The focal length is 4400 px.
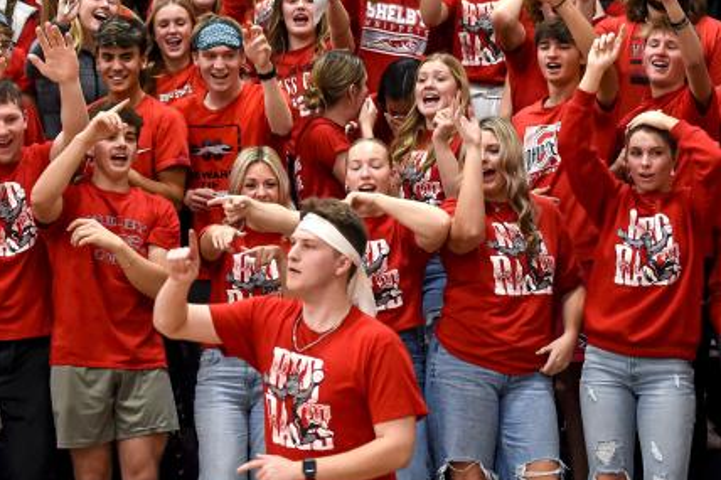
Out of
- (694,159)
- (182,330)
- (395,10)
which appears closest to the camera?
(182,330)

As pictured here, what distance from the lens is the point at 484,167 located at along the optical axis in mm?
16293

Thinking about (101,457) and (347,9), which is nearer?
(101,457)

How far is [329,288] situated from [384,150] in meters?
2.48

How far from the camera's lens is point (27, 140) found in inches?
702

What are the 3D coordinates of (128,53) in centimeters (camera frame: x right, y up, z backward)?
(-91, 74, -1735)

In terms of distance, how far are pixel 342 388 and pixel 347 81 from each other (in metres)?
4.20

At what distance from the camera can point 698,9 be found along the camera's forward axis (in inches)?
708

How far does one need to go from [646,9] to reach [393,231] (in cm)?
182

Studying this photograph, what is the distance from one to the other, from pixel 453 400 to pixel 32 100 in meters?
3.26

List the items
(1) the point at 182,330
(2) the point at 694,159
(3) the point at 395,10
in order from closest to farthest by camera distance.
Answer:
(1) the point at 182,330 → (2) the point at 694,159 → (3) the point at 395,10

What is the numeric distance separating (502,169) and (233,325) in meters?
2.56

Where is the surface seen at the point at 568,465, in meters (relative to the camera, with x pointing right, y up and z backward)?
(0.80, -0.86, -16.87)

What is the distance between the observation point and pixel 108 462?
16.3 meters

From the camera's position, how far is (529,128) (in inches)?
683

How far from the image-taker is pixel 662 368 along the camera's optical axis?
15802 millimetres

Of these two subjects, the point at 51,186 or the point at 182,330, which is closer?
the point at 182,330

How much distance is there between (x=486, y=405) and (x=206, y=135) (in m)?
2.18

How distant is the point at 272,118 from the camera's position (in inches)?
679

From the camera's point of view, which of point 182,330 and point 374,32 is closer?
point 182,330

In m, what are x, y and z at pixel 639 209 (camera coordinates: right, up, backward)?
(1.02, 0.11, -16.12)

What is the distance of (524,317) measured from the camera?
52.8 ft

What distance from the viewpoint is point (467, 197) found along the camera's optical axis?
51.9 feet
